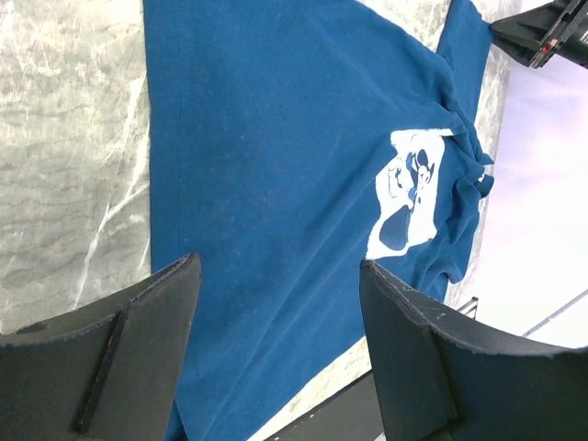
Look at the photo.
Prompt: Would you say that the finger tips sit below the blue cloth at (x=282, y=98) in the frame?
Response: Yes.

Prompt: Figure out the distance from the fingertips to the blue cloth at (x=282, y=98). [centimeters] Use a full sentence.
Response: From the end effector fingertips to the blue cloth at (x=282, y=98) it is 16.1 cm.

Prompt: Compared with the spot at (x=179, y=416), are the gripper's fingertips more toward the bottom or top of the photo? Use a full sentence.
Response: The gripper's fingertips are nearer the top of the photo than the spot at (x=179, y=416).

